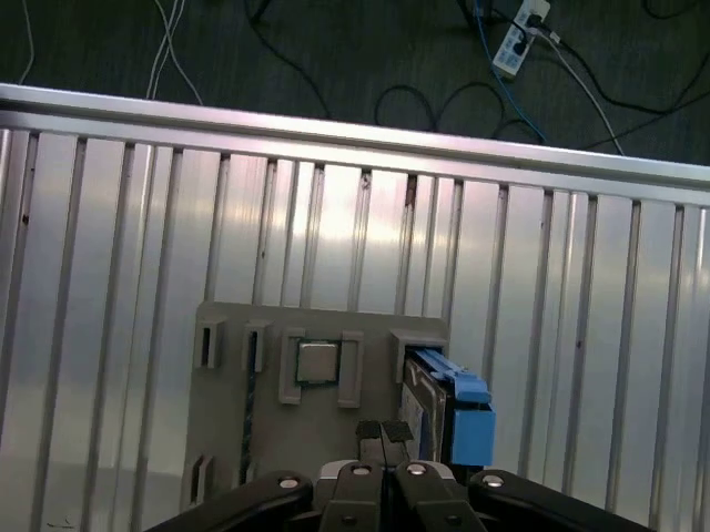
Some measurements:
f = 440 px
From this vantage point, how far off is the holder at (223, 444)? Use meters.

It's 0.356 meters away.

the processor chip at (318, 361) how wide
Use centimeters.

3.2 centimeters or so.

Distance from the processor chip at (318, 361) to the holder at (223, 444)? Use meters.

I get 0.104 meters.

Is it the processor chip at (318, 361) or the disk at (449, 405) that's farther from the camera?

It would be the processor chip.

